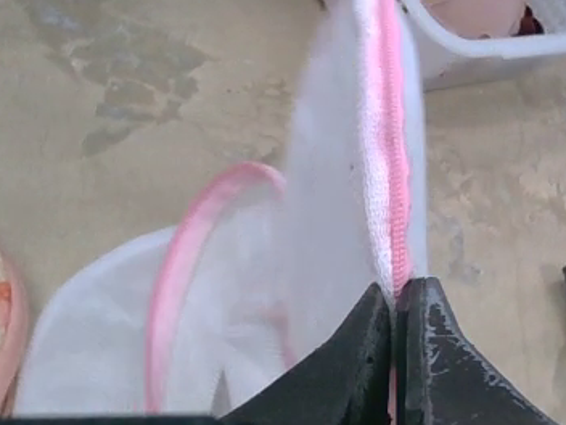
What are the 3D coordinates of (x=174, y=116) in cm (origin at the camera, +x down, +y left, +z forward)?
(-5.9, 6.4, 44.8)

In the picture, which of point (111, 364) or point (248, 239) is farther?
point (111, 364)

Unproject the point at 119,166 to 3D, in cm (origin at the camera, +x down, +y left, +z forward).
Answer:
(-2.6, 8.8, 41.4)

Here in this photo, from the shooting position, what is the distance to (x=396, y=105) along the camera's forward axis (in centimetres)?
14.1

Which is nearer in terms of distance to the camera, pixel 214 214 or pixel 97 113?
pixel 214 214

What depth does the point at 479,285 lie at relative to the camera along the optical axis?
0.476m

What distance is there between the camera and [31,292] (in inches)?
14.23

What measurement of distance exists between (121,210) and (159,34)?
0.138 metres

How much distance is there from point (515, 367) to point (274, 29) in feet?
0.985

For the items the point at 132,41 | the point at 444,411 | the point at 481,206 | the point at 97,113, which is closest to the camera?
the point at 444,411

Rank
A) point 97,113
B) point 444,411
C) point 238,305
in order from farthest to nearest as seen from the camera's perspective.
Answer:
point 97,113
point 238,305
point 444,411

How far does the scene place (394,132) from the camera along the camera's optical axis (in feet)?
0.456

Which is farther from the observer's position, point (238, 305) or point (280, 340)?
point (238, 305)

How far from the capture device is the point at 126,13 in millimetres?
473

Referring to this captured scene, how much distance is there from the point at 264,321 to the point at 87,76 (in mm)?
251

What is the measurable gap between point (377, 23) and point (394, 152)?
0.033 m

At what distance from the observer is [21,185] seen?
387 millimetres

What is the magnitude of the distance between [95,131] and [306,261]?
9.90 inches

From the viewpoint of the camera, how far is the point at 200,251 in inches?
10.47

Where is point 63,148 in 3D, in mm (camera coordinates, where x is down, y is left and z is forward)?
(-35, 115, 407)

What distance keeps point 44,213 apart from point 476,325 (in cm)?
27.0

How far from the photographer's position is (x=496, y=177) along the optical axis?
0.543 meters

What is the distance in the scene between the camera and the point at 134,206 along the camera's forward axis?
0.406 m
